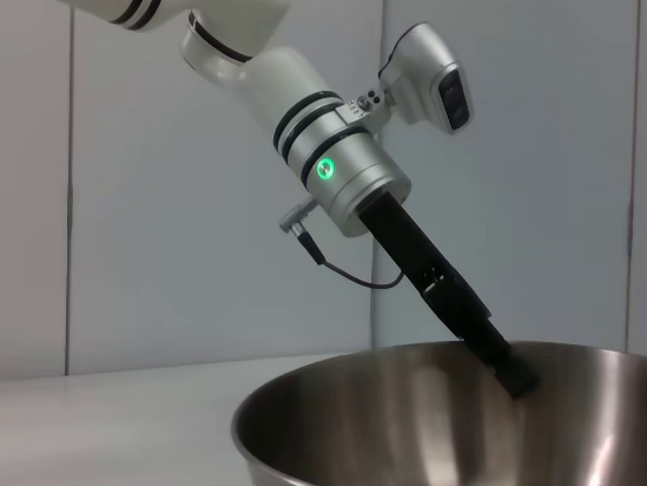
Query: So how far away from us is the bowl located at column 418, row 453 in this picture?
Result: 0.464 meters, roughly.
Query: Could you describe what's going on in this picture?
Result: A silver and white robot arm reaches down from the upper left, with a black tool on its end pointing into a large round metal vessel. A camera-like device is mounted on the arm and a thin black cable hangs below it. Behind them are pale wall panels and a white surface.
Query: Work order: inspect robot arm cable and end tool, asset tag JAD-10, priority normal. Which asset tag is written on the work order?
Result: The asset tag on the work order is JAD-10.
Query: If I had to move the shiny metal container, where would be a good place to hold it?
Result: By its rim, with both hands
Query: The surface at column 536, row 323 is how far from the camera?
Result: It's 0.776 meters away.
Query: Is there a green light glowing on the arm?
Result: Yes, a green ring of light is glowing on the arm.
